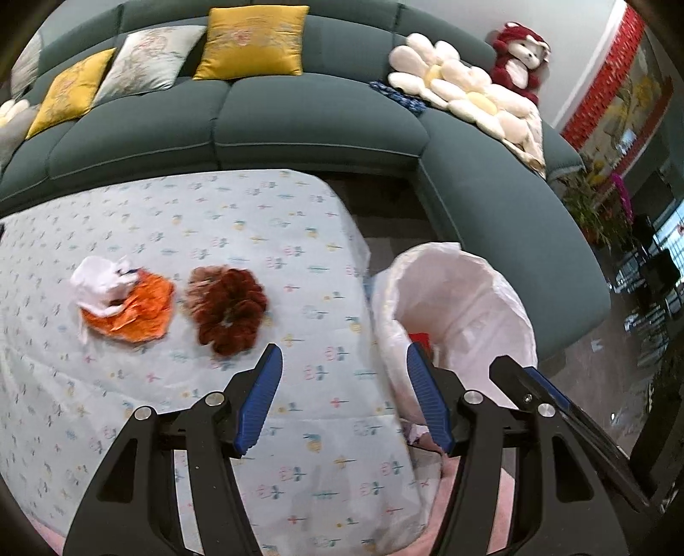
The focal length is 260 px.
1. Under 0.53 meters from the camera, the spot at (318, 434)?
Yep.
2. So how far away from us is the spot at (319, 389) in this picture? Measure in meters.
0.244 meters.
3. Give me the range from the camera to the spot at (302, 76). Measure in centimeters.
78.5 centimeters.
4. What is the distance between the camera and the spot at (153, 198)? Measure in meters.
0.318 meters.
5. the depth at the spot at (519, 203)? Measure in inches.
25.6 inches.
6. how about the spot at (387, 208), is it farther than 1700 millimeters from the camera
Nope.
